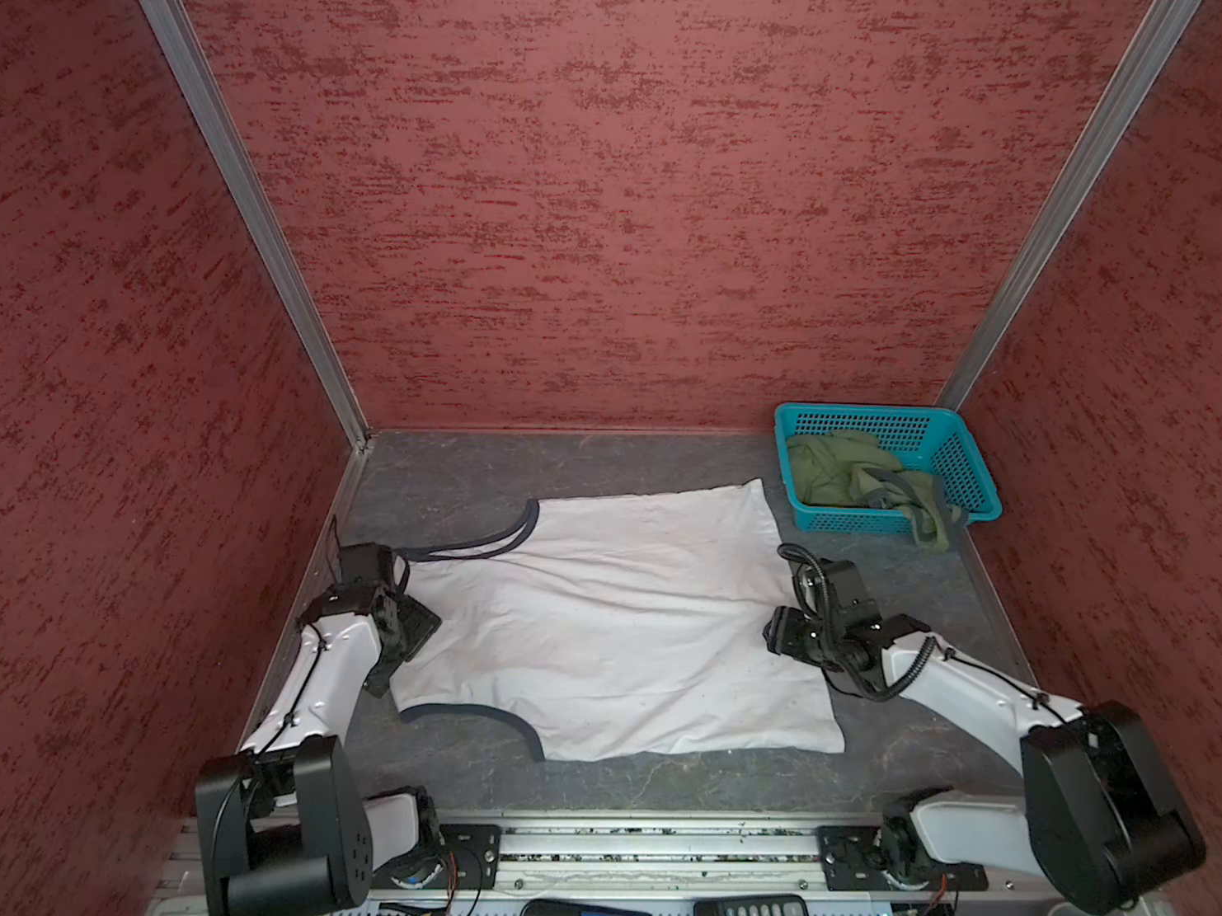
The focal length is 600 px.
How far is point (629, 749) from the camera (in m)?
0.827
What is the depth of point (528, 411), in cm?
124.0
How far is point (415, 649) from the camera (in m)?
0.793
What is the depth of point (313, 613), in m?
0.605
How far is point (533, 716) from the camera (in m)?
0.858
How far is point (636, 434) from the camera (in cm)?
125.5
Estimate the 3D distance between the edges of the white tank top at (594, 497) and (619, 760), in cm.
46.6
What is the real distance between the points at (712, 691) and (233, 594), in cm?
71.7
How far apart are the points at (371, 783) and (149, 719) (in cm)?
27.6
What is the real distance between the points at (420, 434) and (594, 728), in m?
0.706
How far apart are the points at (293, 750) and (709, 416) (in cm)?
97.4
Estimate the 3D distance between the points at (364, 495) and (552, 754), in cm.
62.0
